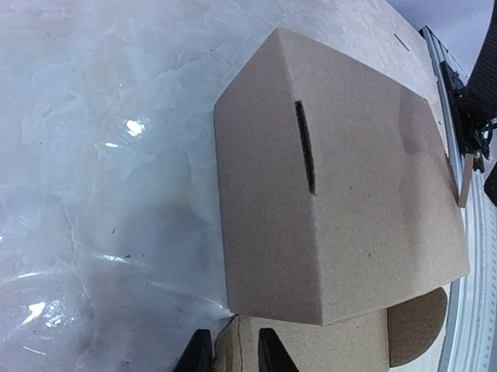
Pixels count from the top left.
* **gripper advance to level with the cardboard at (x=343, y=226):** 0.005 meters.
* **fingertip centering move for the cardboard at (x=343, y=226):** Right: 0.031 meters, then up: 0.043 meters.
